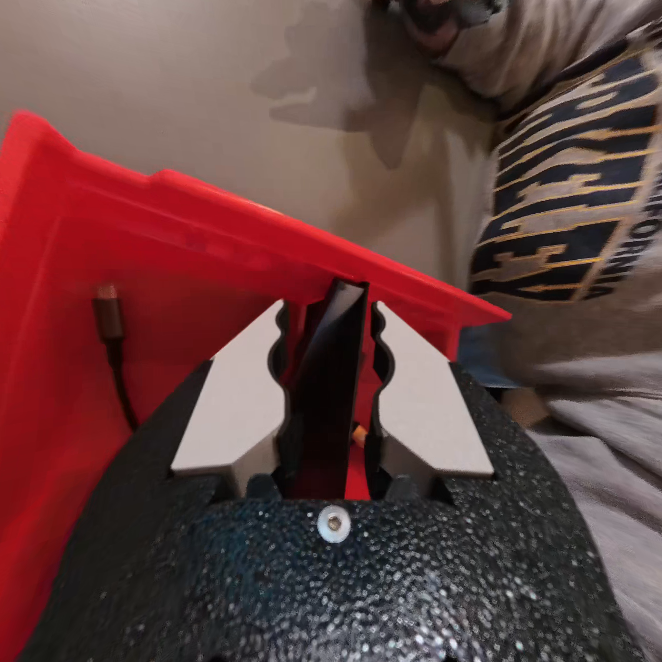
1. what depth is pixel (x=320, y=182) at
approximately 244 mm
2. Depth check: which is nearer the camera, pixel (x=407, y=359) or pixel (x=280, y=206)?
pixel (x=407, y=359)
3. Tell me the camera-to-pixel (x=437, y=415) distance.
approximately 75 mm
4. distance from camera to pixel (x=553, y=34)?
approximately 331 mm
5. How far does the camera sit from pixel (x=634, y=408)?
approximately 268 mm
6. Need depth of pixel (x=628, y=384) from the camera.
approximately 278 mm
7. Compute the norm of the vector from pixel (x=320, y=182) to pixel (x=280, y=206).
approximately 47 mm
